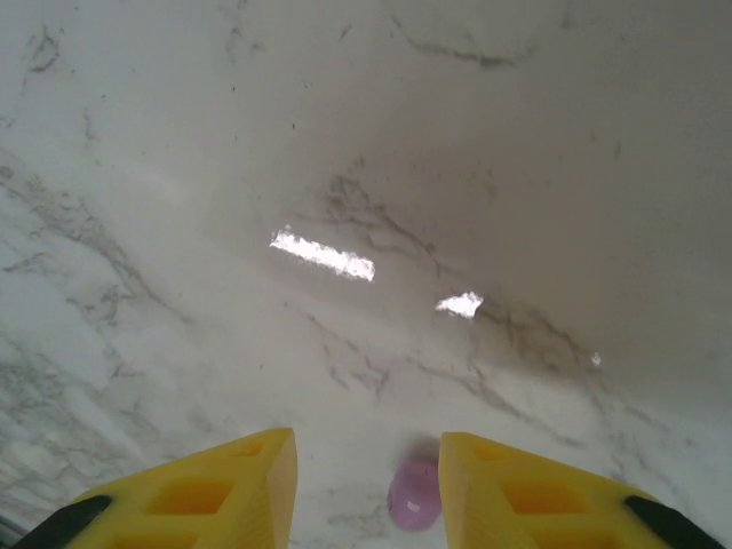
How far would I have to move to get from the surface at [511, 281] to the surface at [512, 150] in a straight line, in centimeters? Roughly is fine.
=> 3cm
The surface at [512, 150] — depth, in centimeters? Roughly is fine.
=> 8cm
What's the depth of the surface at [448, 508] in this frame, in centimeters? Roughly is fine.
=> 8cm
